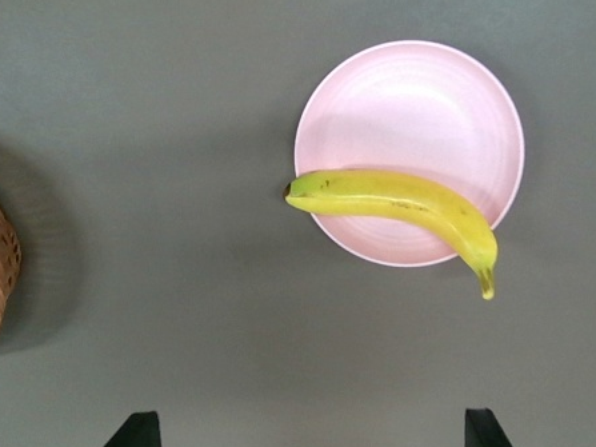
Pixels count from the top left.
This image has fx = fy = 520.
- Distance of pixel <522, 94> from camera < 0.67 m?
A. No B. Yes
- B
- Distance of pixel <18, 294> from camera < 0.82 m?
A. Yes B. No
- A
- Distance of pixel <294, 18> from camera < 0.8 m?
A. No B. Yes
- B
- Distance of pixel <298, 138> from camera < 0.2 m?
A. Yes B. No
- B
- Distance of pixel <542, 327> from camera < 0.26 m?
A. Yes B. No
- B
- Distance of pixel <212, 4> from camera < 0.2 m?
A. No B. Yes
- A
